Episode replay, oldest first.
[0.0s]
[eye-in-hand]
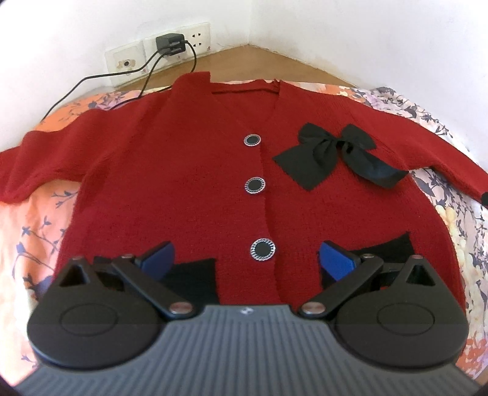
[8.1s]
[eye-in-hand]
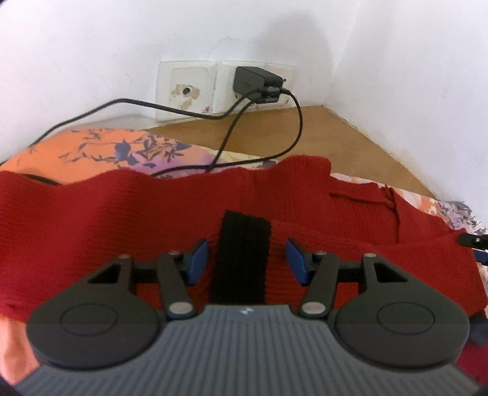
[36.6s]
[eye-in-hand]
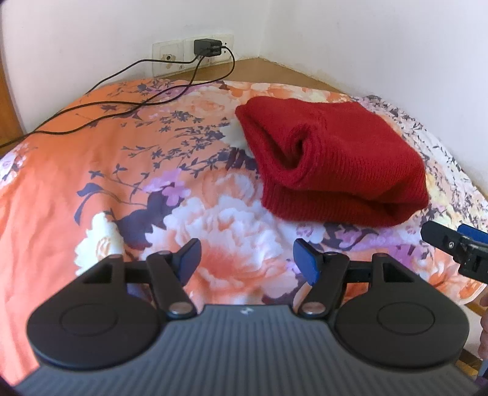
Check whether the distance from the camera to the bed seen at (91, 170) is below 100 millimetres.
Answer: No.
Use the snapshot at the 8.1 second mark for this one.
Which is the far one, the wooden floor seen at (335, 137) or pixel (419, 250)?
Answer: The wooden floor seen at (335, 137) sits farther back.
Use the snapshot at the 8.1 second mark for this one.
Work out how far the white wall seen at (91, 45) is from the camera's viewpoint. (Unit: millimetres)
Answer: 167 millimetres, roughly.
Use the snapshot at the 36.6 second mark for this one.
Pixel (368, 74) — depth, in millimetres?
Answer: Estimated at 530 millimetres.
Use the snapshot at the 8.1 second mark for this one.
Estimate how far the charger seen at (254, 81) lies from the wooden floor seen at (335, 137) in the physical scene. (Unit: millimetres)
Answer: Roughly 217 millimetres in a straight line.
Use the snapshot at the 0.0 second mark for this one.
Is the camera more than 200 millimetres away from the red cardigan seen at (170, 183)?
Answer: Yes.
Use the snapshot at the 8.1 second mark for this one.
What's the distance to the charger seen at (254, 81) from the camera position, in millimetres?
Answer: 291 millimetres or so.
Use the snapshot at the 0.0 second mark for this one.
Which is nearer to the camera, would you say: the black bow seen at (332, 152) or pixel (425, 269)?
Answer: Pixel (425, 269) is the nearer one.
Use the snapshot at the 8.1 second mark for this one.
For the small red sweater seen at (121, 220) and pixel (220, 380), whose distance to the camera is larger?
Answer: Looks like the small red sweater seen at (121, 220).
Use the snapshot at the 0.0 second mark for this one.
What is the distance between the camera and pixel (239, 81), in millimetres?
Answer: About 397 millimetres from the camera.
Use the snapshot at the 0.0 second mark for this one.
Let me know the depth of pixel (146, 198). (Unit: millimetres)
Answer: 223 millimetres, roughly.
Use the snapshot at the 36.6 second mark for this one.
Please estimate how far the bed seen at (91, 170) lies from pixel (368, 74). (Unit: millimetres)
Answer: Best guess: 698 millimetres.
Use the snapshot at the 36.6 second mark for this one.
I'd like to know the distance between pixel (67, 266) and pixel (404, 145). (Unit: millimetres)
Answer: My estimate is 392 millimetres.
